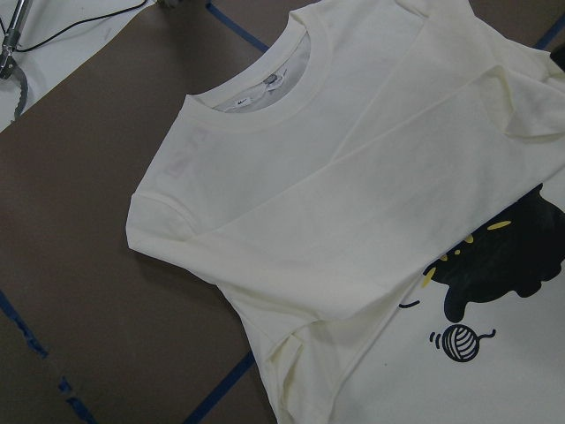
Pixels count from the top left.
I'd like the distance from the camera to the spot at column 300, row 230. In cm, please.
40.7 cm
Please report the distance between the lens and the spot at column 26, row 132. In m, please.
0.487 m
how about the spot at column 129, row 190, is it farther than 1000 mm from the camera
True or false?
false
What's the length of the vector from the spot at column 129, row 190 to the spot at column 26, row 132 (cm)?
16.0 cm
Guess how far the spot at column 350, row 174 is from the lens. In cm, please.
42.2 cm
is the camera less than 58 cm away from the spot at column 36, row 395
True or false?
true
